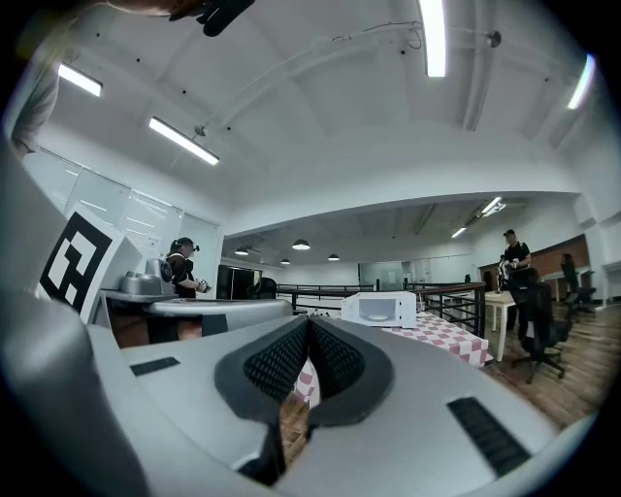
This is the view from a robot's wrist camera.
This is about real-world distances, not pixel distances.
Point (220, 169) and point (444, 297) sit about 21 feet from each other.
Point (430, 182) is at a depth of 5 feet.
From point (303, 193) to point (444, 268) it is 20 feet.
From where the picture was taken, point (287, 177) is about 9 feet away.
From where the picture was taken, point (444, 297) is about 9 feet away.
